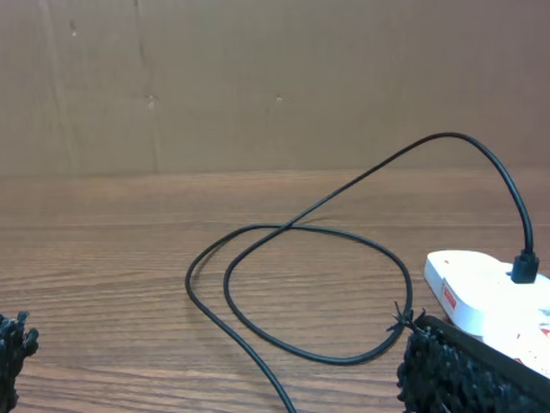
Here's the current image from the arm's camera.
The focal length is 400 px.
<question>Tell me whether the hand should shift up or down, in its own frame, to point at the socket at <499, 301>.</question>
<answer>Down.</answer>
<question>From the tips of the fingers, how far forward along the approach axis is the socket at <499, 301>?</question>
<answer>6.0in.</answer>
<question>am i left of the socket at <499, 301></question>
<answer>Yes.</answer>
